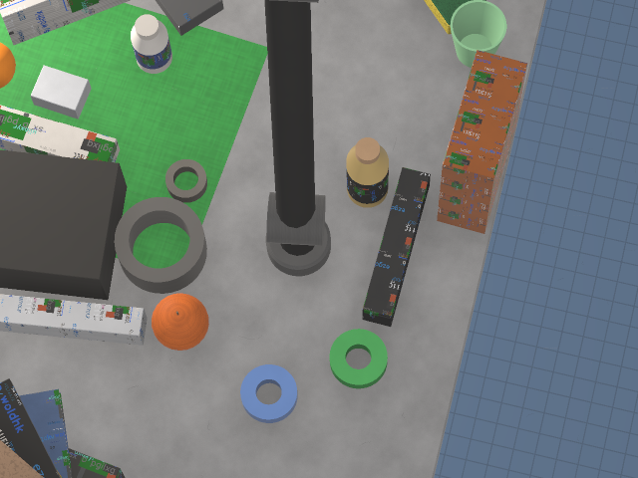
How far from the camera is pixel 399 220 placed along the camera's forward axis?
2542mm

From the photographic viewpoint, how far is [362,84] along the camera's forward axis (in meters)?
2.650

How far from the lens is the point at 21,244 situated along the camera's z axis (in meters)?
2.498

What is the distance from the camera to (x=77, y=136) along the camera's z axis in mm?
2593

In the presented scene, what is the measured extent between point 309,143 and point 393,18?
433 millimetres

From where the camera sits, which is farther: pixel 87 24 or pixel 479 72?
pixel 87 24

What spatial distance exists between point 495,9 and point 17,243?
66.9cm

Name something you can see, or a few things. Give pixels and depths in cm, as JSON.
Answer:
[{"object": "bottle", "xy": [151, 44], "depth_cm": 258.7}]

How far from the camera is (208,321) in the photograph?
8.276 ft

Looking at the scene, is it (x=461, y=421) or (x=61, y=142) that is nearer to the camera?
(x=61, y=142)

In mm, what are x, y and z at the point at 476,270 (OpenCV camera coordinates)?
(197, 39, 2567)

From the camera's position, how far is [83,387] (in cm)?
253.0

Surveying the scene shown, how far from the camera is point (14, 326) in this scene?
2524 mm

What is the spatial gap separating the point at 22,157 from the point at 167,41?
0.243m

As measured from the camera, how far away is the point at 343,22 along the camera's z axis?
2.679m

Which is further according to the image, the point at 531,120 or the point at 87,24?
the point at 531,120

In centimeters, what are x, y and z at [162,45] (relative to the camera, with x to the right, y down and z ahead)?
(-19.8, -24.6, 259.7)

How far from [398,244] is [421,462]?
27.0 centimetres
